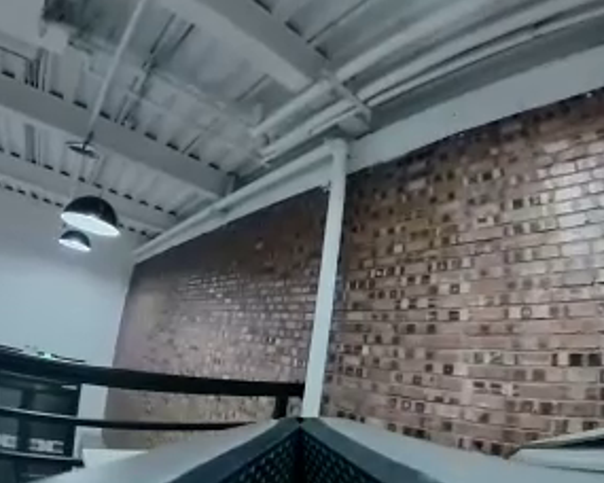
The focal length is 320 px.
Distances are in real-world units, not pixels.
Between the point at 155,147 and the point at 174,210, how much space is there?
211.1 centimetres

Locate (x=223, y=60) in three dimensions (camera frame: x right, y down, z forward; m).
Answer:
(-0.563, -1.322, 2.146)

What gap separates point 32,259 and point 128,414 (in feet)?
10.697

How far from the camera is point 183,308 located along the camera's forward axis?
374.7 centimetres

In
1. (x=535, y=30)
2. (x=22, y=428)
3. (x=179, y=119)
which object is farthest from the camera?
(x=22, y=428)

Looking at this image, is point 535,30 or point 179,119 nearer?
point 535,30

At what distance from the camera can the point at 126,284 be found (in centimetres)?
591.2

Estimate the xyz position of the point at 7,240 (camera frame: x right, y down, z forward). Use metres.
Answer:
(-5.224, -0.113, 4.510)

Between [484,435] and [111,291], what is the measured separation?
644.6cm

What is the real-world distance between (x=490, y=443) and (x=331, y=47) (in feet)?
7.758

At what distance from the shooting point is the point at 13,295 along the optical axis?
4452 millimetres

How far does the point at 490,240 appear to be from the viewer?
4.457 ft

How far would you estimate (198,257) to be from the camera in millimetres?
3889

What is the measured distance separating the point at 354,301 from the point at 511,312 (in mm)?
866

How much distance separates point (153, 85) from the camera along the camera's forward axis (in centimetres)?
240.5

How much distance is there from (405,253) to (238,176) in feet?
8.539

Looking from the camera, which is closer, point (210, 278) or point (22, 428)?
point (210, 278)

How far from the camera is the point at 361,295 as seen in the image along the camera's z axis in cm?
181.0

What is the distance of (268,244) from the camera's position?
274.8 centimetres

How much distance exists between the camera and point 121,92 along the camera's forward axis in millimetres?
2514

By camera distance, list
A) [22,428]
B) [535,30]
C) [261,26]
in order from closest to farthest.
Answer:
[535,30] < [261,26] < [22,428]

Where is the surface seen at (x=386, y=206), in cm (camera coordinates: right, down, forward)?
(51.1, -21.5, 189.9)

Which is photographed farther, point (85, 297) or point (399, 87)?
point (85, 297)
